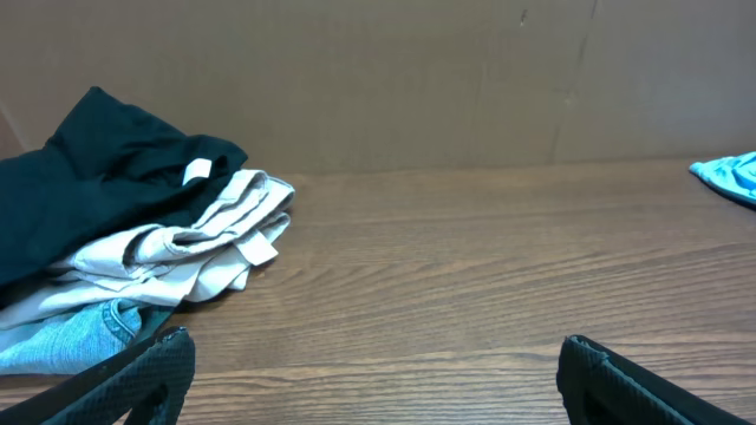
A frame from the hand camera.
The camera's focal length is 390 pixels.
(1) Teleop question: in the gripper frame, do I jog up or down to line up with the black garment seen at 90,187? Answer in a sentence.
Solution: In the gripper's own frame, the vertical direction toward the black garment seen at 90,187 is down.
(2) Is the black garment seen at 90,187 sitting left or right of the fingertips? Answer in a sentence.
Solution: Compared with the jaws, the black garment seen at 90,187 is off to the left.
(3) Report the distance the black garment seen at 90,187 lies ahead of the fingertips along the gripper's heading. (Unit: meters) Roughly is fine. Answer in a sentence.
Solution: The gripper's remaining advance to be level with the black garment seen at 90,187 is 0.24 meters.
